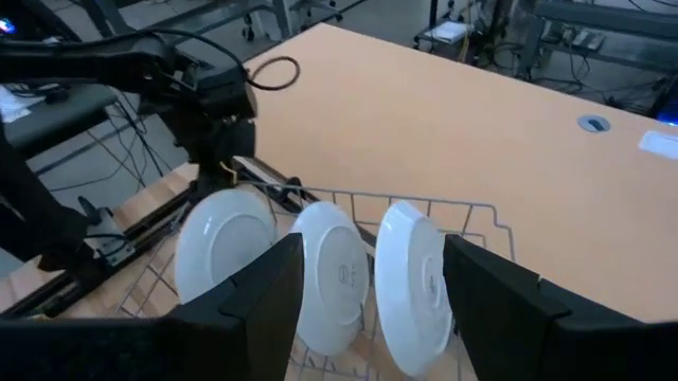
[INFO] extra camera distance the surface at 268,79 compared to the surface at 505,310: 1120 mm
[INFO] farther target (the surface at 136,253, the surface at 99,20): the surface at 99,20
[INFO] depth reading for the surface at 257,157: 919 mm
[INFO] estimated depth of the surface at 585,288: 590 mm
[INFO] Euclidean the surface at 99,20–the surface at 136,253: 2198 mm
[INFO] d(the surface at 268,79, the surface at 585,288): 1067 mm
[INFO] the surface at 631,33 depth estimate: 1817 mm
